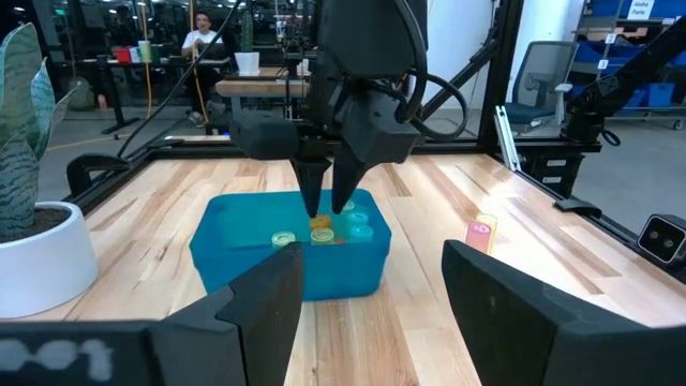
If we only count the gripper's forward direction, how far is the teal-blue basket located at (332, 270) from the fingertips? Around 7.2in to go.
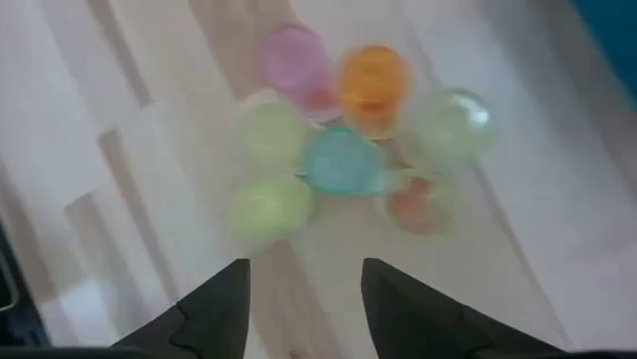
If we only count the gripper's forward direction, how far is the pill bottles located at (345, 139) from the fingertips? Around 0.9in to go.
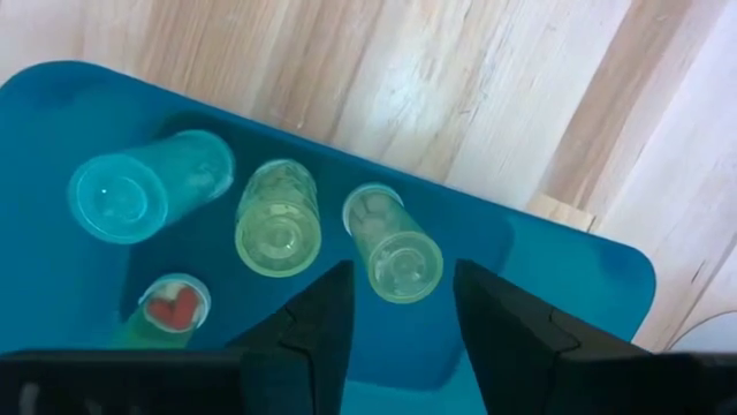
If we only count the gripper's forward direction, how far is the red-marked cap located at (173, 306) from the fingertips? Around 1.4in to go.
